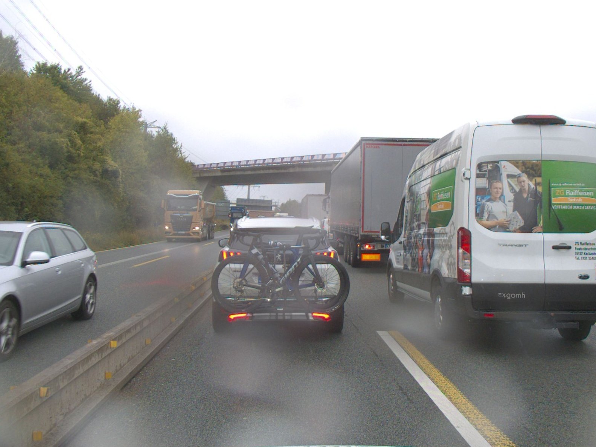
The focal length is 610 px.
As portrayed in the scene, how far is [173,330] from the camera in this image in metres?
7.96

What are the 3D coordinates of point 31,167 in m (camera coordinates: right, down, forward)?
(-14.43, -2.89, 33.31)

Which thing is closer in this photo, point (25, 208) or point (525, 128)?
point (525, 128)

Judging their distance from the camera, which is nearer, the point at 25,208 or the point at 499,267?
the point at 499,267

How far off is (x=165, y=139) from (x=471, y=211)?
63987 mm

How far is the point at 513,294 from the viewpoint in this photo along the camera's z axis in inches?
275

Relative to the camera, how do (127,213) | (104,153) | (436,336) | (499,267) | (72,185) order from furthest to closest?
(127,213), (104,153), (72,185), (436,336), (499,267)

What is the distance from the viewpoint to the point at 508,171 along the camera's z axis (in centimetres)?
711

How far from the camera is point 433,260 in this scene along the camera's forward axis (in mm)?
8664

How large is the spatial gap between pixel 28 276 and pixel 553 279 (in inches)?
248

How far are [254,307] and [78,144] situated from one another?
116 ft

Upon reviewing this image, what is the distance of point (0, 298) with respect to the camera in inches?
286

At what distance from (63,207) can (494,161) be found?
96.4ft

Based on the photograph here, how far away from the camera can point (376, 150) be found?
18.4 m

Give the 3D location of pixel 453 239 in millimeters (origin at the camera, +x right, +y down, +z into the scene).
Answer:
(1979, 192, 7742)

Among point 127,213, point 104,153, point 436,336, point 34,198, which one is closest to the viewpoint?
point 436,336

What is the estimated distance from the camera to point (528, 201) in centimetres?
700

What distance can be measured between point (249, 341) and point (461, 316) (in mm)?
2530

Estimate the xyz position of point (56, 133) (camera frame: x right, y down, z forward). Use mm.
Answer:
(-15692, -5599, 39910)

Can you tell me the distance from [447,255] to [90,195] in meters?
32.4

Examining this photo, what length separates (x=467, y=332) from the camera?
7.58 metres

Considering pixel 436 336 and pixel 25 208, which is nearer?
pixel 436 336

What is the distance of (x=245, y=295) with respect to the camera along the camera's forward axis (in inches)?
303
